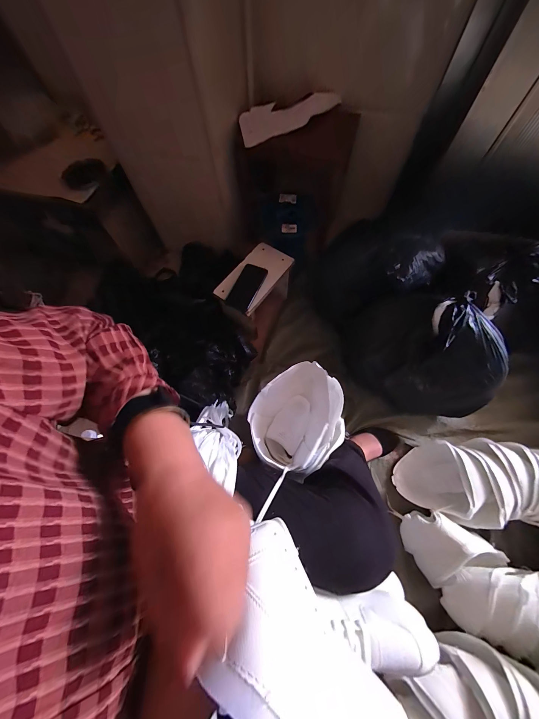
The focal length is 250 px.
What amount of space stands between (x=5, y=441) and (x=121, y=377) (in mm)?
92

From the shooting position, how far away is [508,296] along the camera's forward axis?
765mm

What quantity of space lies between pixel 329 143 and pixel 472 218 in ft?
1.84

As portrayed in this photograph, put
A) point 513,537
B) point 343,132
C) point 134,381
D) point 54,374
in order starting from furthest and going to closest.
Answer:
point 343,132
point 513,537
point 134,381
point 54,374

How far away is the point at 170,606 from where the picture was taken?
155 mm

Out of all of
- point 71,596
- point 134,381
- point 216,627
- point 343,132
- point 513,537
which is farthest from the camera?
point 343,132

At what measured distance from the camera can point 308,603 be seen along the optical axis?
0.21m

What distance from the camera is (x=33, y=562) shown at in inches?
6.19

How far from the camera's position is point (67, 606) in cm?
16.3

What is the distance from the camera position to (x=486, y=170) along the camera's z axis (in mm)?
754

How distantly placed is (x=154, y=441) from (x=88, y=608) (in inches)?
4.41

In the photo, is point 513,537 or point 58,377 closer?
point 58,377

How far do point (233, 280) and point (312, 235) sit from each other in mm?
338

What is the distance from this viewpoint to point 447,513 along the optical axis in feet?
2.19

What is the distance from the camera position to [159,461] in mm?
214

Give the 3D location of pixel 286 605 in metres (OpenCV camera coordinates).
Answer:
(0.013, 0.197, 0.201)

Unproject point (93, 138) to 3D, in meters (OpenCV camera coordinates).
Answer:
(-0.623, -0.782, 0.889)

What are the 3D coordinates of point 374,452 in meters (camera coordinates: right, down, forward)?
(0.312, 0.275, 0.744)

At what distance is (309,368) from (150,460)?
38.9 cm

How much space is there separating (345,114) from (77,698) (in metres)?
1.23

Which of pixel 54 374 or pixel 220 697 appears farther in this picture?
pixel 54 374

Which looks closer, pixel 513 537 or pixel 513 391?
pixel 513 537

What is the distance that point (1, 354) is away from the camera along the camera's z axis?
184 millimetres
